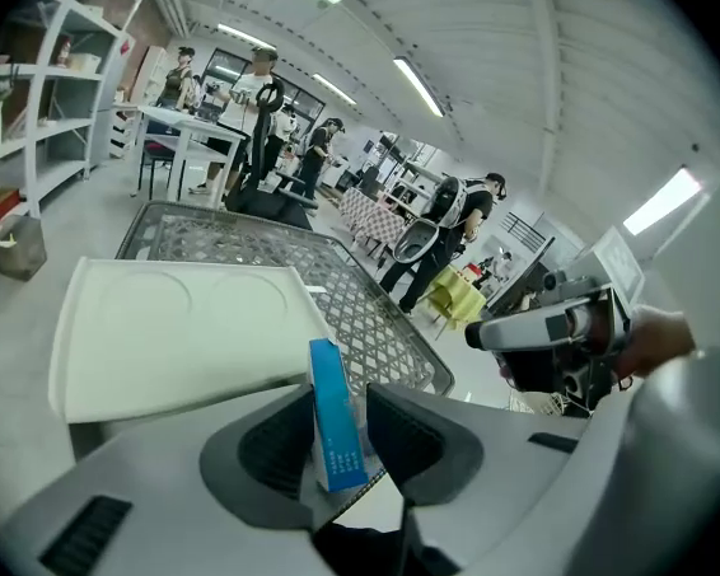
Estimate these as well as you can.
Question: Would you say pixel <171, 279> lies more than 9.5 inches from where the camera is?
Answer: No.

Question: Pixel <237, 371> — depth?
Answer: 0.126 meters.

